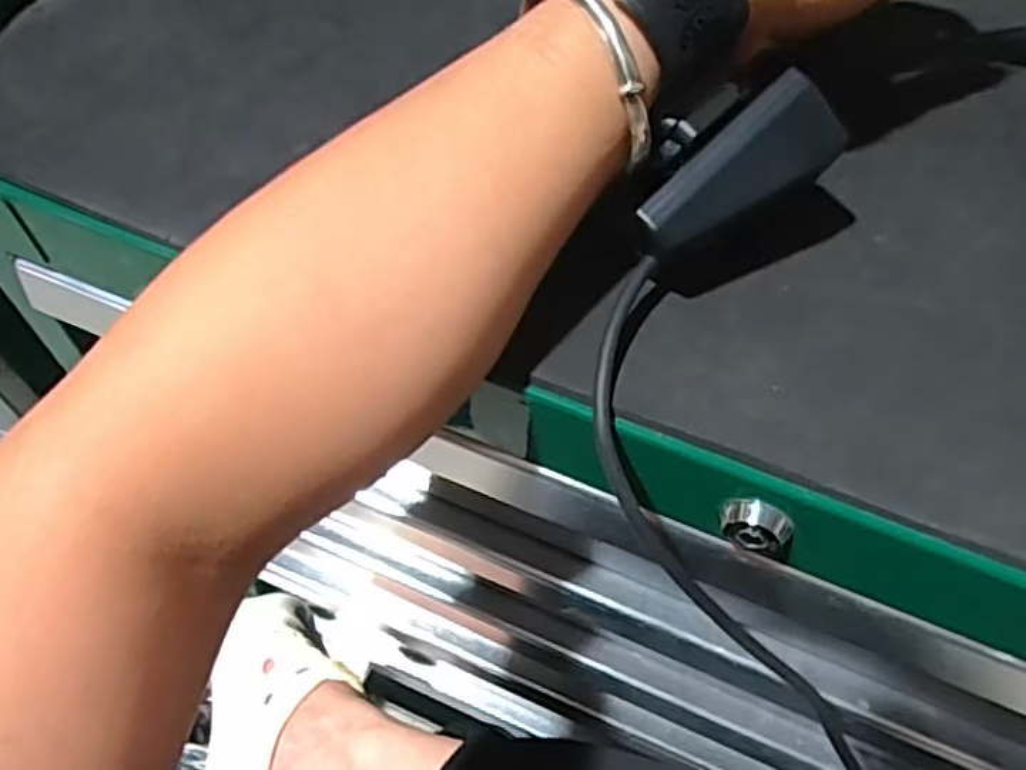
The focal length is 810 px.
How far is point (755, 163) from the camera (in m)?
0.232
